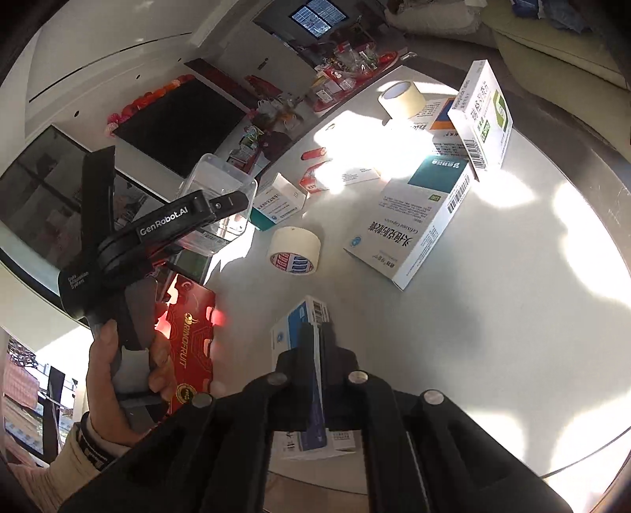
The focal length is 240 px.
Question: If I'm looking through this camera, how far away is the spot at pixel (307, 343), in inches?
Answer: Approximately 4.1in.

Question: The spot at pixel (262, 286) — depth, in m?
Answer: Around 0.340m.

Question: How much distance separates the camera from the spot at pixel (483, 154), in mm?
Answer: Somewhere near 134mm.

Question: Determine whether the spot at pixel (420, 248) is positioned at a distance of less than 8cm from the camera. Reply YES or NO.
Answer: NO

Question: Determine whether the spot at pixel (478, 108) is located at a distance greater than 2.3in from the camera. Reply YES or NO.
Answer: YES

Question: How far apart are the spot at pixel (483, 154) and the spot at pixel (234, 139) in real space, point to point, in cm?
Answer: Roughly 331.3cm.

